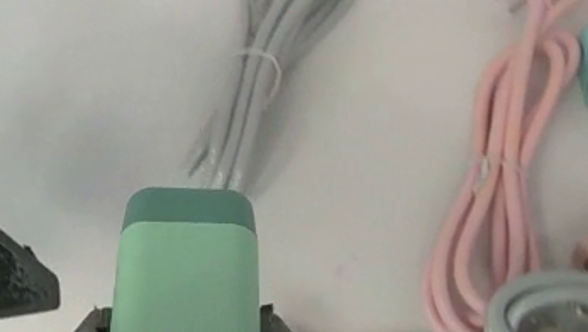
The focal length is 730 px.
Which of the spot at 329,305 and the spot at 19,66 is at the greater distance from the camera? spot at 19,66
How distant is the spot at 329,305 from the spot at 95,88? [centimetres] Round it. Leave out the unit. 20
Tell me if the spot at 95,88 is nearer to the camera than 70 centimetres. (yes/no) yes
